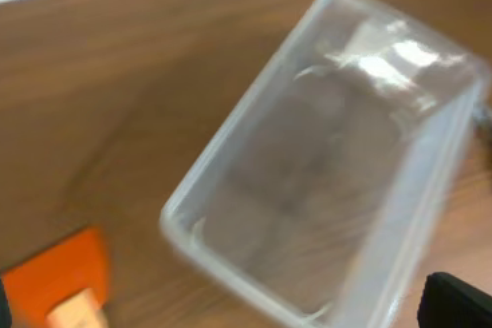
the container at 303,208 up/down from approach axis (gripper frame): 184 millimeters down
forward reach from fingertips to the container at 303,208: 305 millimeters
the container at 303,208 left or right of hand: right
